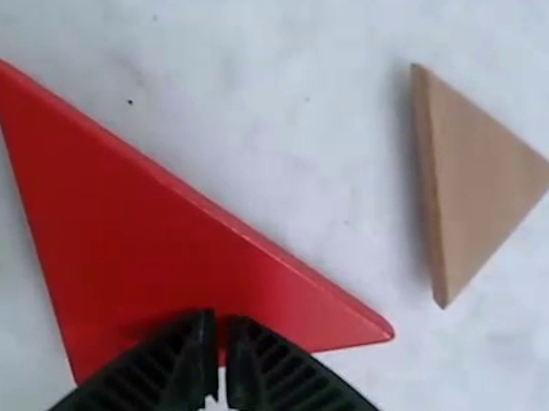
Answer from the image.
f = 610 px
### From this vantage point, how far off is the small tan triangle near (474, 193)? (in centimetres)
11.3 cm.

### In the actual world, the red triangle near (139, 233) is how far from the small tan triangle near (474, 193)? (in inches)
Approximately 2.5 in.

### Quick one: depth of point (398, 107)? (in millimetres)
It's 118 mm away.

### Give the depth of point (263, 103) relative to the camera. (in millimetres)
It's roughly 117 mm from the lens.

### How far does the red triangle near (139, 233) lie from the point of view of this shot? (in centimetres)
11.4 cm, roughly.

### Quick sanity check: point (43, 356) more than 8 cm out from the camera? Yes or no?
yes

